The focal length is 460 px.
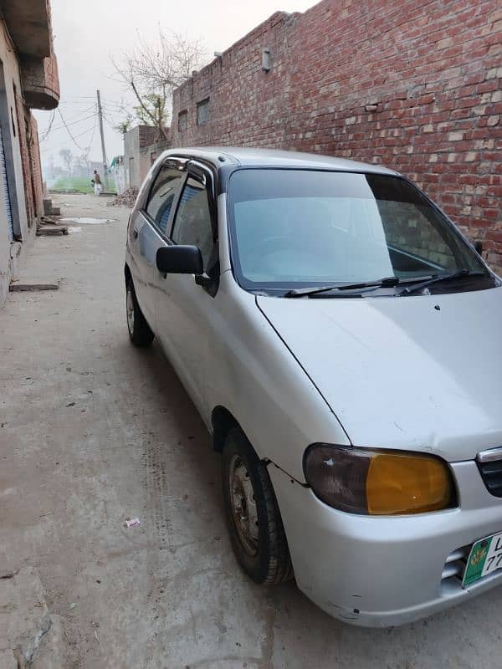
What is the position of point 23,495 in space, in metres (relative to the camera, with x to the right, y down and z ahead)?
(-1.23, 0.87, 2.46)

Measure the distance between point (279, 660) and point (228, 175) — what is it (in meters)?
2.25

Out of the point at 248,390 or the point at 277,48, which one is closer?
the point at 248,390

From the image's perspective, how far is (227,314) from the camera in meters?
2.02

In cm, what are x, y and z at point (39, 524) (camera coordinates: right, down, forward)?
(-105, 94, 226)

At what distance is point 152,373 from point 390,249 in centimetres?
234

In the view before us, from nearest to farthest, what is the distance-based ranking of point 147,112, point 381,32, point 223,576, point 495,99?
point 223,576
point 495,99
point 381,32
point 147,112

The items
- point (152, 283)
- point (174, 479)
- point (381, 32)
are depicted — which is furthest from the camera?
point (381, 32)

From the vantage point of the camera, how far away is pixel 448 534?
139 centimetres

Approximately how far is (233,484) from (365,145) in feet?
17.0

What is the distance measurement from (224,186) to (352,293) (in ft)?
3.06

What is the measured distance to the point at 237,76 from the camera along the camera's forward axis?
34.0 feet

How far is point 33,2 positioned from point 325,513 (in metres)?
8.48

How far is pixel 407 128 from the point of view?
5.21 meters

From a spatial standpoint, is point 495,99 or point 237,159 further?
point 495,99

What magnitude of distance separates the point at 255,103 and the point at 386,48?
14.9 ft

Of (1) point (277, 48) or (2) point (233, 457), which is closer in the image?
(2) point (233, 457)

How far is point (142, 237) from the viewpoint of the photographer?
368 centimetres

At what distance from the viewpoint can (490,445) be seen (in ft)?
4.73

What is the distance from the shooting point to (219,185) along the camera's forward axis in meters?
2.47

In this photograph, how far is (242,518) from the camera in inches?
80.2

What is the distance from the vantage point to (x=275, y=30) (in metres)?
8.34

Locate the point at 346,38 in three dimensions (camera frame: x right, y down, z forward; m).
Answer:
(1.30, -4.04, 6.21)
